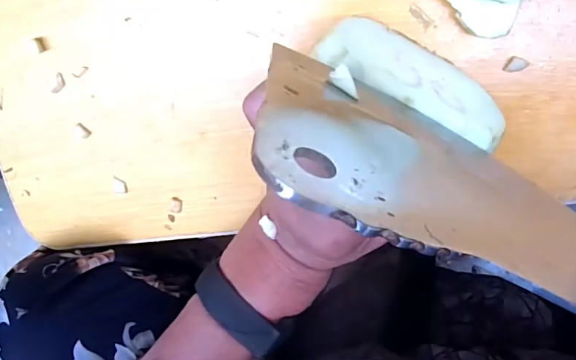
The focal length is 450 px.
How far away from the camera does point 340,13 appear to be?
25.7 cm

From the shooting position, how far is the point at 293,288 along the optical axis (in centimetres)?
25.1

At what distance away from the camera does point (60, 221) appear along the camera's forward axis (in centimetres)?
33.0

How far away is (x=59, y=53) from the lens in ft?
0.91

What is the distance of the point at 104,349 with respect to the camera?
268 mm

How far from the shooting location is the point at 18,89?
289mm

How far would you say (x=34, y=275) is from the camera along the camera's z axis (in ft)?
0.92

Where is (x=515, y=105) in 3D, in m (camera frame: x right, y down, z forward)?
(0.146, -0.052, 0.267)

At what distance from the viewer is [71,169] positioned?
31.1 centimetres

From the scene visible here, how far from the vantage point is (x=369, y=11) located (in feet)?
0.83

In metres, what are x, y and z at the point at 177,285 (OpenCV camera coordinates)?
(-0.086, 0.079, 0.336)
